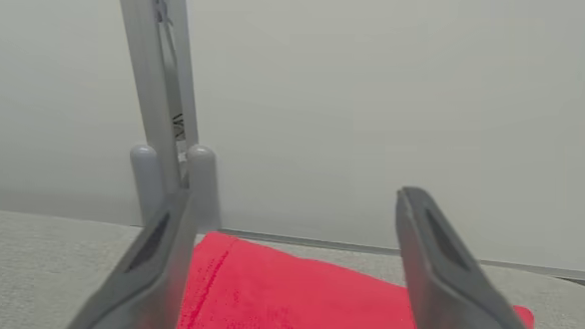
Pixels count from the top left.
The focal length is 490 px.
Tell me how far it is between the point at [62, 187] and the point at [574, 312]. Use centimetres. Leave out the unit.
63.0
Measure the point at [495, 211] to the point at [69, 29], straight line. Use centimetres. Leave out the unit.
57.4
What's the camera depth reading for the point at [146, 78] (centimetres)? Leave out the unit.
58.0
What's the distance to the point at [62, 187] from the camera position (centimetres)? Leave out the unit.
69.8
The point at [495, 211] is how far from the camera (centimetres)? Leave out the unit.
65.5
